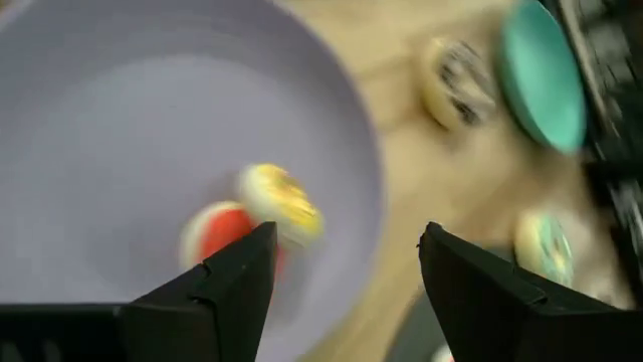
Does the robot need to move its hand up or down, as its camera sees things, to point at the lavender plate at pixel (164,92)? up
Is the lavender plate rightward of where the gripper currently is? Return a boolean. false
What's the forward offset of the lavender plate from the fingertips along the tool axis? 7.3 cm
